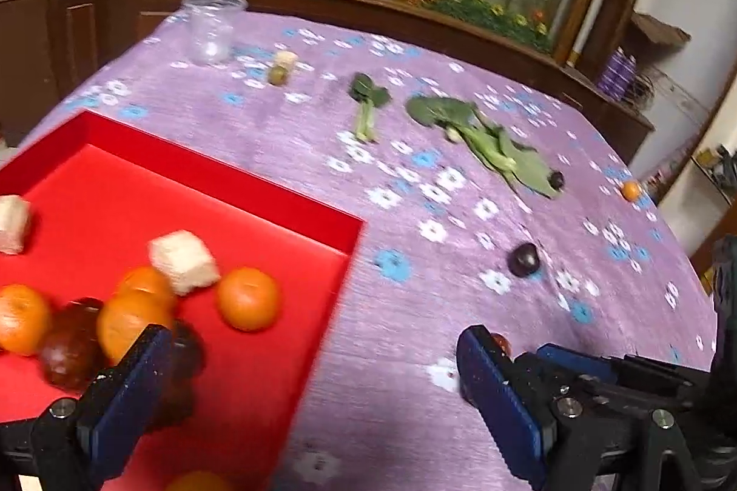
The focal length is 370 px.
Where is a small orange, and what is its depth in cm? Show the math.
Position in the image: (249, 295)
Endpoints: (216, 299), (280, 299)
Size in the image = 280 - 216 = 64 px
True size: about 3.3 cm
Depth = focal length * true size / size in the image = 370 * 3.3 / 64 = 19.1 cm
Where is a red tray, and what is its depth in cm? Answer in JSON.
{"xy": [104, 185], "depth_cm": 24.0}
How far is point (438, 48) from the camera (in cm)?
121.9
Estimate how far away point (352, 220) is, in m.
0.23
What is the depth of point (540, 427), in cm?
6.0
